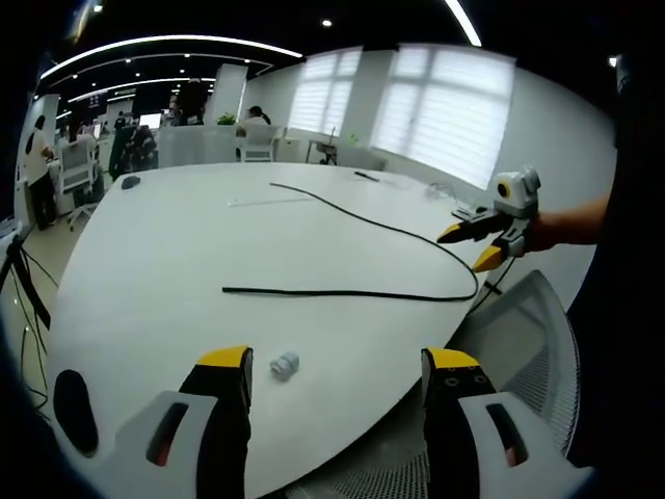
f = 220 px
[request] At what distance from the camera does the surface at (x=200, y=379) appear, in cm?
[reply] 6.8
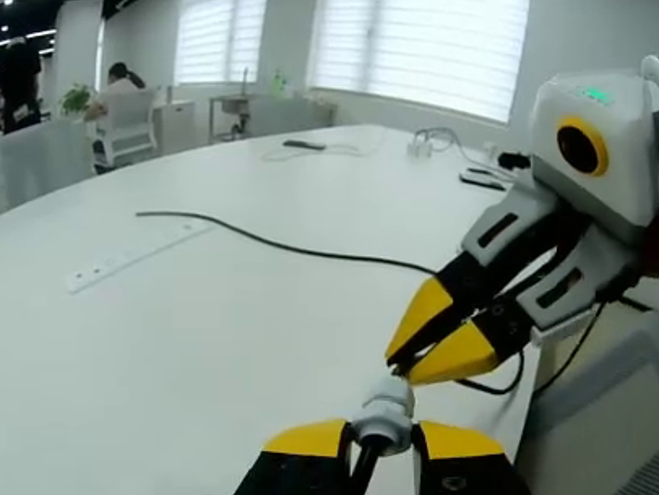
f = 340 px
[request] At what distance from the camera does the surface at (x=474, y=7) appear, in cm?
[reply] 186.8
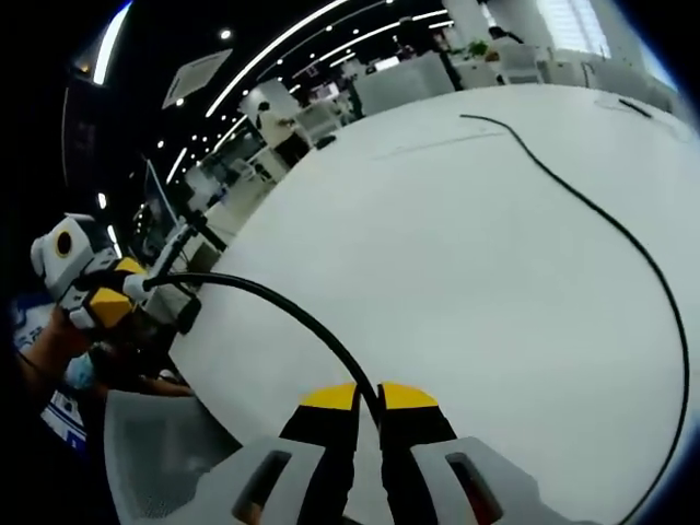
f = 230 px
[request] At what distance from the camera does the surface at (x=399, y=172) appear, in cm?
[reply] 39.1
